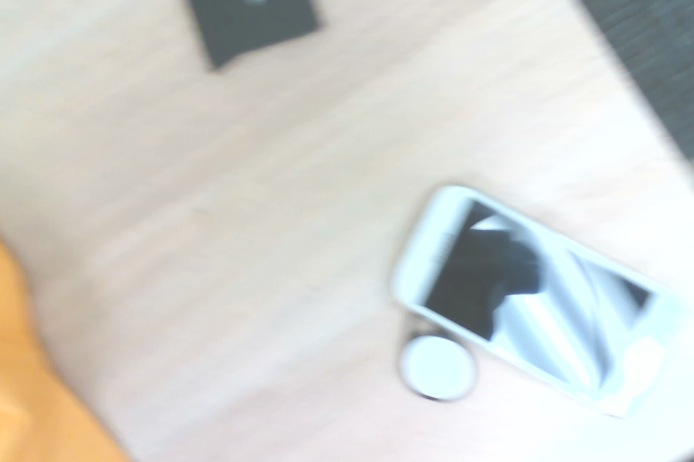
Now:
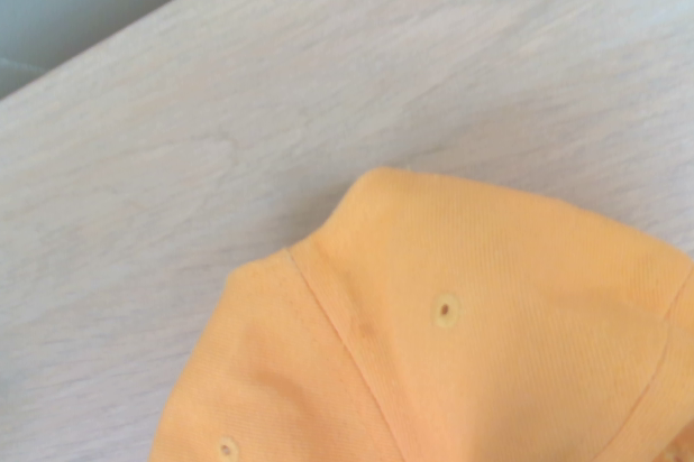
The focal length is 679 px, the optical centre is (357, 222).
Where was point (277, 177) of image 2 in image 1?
out of view
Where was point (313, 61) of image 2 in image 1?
out of view
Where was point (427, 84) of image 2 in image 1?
out of view
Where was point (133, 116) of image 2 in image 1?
out of view
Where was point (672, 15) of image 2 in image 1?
[32, 83]
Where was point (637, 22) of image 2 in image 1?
[17, 88]
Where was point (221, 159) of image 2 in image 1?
out of view
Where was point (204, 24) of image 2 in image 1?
out of view
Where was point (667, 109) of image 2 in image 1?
[34, 134]
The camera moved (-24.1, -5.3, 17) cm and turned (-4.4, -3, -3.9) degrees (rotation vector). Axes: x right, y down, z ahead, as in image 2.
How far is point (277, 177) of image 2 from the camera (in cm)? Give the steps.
Same point in image 1: out of view, so can't triangulate
Estimated depth ≈ 22.8 cm
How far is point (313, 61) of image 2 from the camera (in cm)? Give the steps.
Same point in image 1: out of view, so can't triangulate
Estimated depth ≈ 22.0 cm
